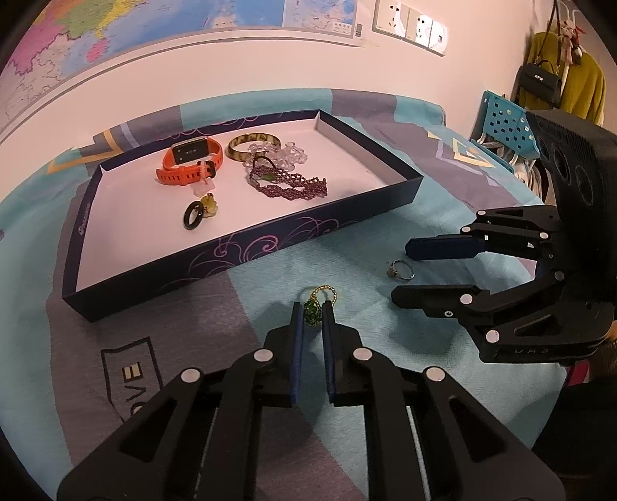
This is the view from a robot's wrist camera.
- The point at (142, 160) — depth? No need to be exact. Answer in a sentence.
- Its depth is about 8 inches.
- Please report the distance between the lens and the green pendant. No need to be exact. Tell me briefly.
- Looks like 5 inches.
